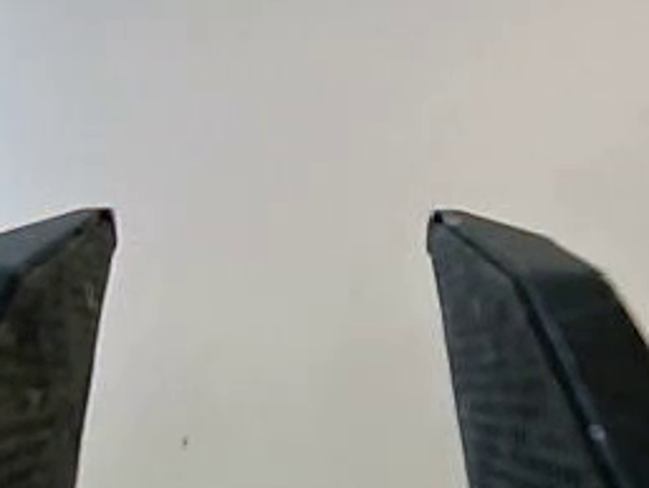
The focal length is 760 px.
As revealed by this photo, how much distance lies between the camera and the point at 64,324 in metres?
0.080

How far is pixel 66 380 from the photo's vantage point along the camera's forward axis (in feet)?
0.265

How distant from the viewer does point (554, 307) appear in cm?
7.2

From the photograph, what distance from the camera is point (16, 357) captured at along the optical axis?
69 mm

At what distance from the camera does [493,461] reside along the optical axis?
82mm

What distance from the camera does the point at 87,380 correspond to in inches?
3.44
